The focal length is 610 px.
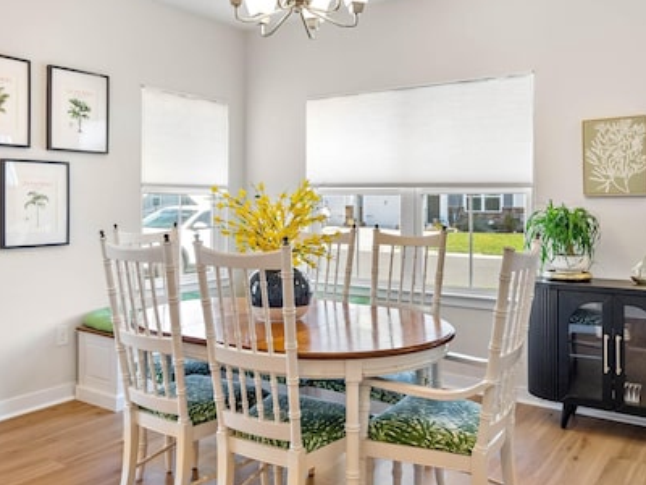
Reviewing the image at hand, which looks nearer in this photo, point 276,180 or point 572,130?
point 572,130

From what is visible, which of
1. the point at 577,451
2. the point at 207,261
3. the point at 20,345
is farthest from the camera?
the point at 20,345

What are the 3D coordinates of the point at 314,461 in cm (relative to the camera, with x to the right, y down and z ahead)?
(-3, 76, 214)

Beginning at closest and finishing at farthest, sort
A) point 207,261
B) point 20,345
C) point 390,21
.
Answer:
point 207,261 → point 20,345 → point 390,21

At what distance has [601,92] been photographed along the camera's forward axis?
3698 millimetres

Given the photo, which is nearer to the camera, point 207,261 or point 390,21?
point 207,261

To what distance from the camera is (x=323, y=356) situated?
208cm

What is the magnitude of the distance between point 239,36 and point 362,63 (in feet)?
4.05

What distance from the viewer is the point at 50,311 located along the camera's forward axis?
13.0 ft

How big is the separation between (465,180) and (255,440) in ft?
8.56

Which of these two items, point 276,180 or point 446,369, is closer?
point 446,369

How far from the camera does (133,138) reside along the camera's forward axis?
173 inches

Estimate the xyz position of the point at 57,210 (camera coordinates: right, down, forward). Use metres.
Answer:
(-1.70, -0.20, 3.92)

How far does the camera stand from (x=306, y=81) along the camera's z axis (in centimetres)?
494

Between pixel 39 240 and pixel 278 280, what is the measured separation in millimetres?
1909

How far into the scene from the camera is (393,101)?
4511 millimetres

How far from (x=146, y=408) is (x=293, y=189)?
2.85m

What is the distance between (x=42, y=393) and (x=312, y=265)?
7.24ft

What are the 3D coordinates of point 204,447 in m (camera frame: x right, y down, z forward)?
(-0.62, 1.06, 3.22)

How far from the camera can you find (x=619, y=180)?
364cm

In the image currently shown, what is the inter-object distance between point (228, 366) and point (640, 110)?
9.41ft

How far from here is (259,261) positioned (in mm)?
1982

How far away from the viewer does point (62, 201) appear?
3.94 m
